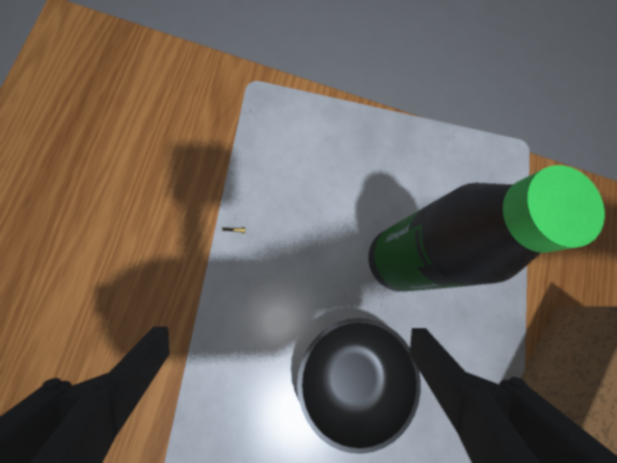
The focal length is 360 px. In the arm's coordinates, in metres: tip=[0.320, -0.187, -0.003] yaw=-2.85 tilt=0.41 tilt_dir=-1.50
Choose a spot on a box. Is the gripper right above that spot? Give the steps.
Box: pixel (579, 368)
Going straight down, the gripper lands at: (278, 327)
Offset right in the picture ≈ 0.191 m
Offset up in the picture ≈ -0.023 m
Picture right, in the arm's axes = (cos(yaw), sin(yaw)) = (cos(-2.85), sin(-2.85)) = (-0.958, -0.287)
Picture up, in the arm's axes = (-sin(yaw), cos(yaw)) = (0.287, -0.958)
Move = offset right × picture right + offset up × picture up = 0.191 × (-0.958, -0.287) + (-0.023) × (0.287, -0.958) = (-0.190, -0.033) m
Goal = tip + move = (0.320, -0.187) + (-0.190, -0.033) = (0.130, -0.220) m
Distance to move = √((-0.190)² + (-0.033)²) = 0.193 m
Lined up (within 0.02 m)? 0.193 ≥ 0.02, so no
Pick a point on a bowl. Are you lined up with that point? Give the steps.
Bowl: pixel (359, 386)
Going straight down, the gripper lands at: (278, 327)
Offset right in the picture ≈ 0.056 m
Offset up in the picture ≈ -0.039 m
Picture right, in the arm's axes = (cos(yaw), sin(yaw)) = (cos(-2.85), sin(-2.85)) = (-0.958, -0.287)
Picture up, in the arm's axes = (-sin(yaw), cos(yaw)) = (0.287, -0.958)
Move = offset right × picture right + offset up × picture up = 0.056 × (-0.958, -0.287) + (-0.039) × (0.287, -0.958) = (-0.065, 0.021) m
Goal = tip + move = (0.320, -0.187) + (-0.065, 0.021) = (0.255, -0.166) m
Distance to move = √((-0.065)² + 0.021²) = 0.068 m
Lined up (within 0.02 m)? 0.068 ≥ 0.02, so no
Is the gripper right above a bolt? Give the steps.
Bolt: pixel (234, 230)
Going straight down, the gripper lands at: (278, 327)
Offset right in the picture ≈ -0.034 m
Offset up in the picture ≈ 0.069 m
Picture right, in the arm's axes = (cos(yaw), sin(yaw)) = (cos(-2.85), sin(-2.85)) = (-0.958, -0.287)
Picture up, in the arm's axes = (-sin(yaw), cos(yaw)) = (0.287, -0.958)
Move = offset right × picture right + offset up × picture up = -0.034 × (-0.958, -0.287) + 0.069 × (0.287, -0.958) = (0.052, -0.056) m
Goal = tip + move = (0.320, -0.187) + (0.052, -0.056) = (0.372, -0.243) m
Distance to move = √(0.052² + (-0.056)²) = 0.076 m
Lined up (within 0.02 m)? 0.076 ≥ 0.02, so no
